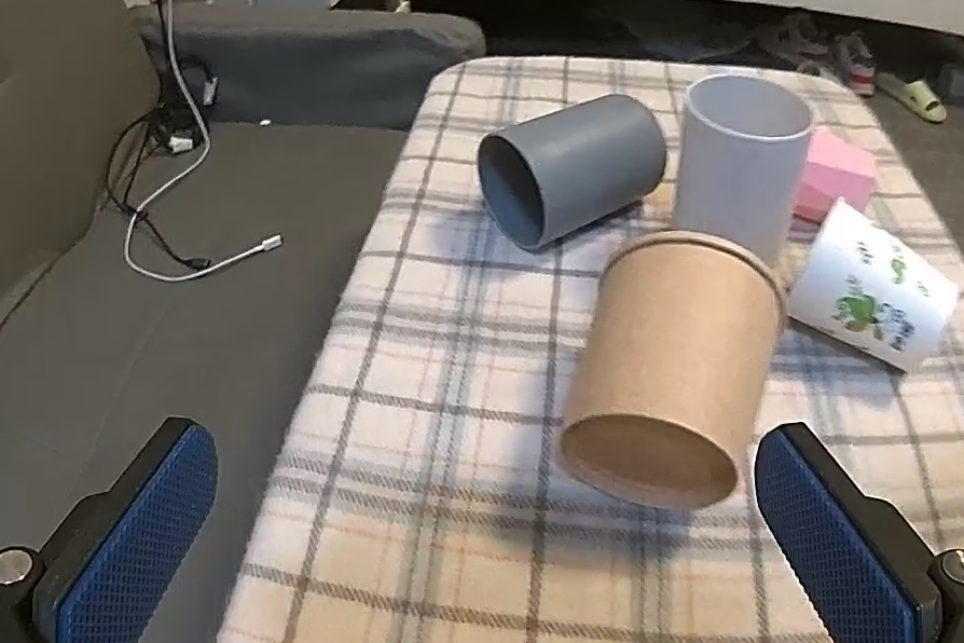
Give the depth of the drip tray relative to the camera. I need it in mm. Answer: No drip tray in view, so I can't say.
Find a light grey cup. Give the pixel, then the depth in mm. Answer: (741, 164), 307 mm
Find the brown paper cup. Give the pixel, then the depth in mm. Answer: (669, 361), 230 mm
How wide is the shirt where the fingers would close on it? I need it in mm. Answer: I'd need a view that shows the shirt, and this one doesn't.
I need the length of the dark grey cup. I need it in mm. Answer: about 118 mm
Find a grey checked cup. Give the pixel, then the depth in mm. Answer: No grey checked cup in view, so I can't say.
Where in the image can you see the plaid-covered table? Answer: (615, 631)
